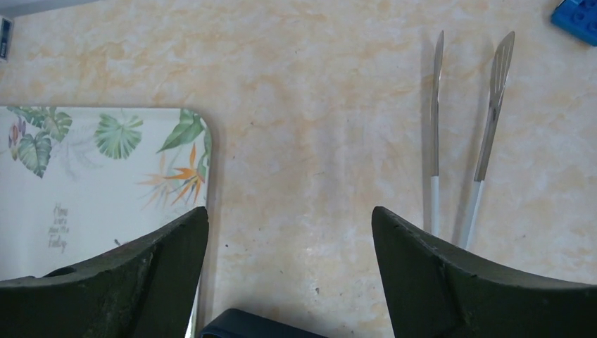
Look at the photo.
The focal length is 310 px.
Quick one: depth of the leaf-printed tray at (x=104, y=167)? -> 39 cm
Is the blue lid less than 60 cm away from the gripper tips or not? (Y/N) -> Y
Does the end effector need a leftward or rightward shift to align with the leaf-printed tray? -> left
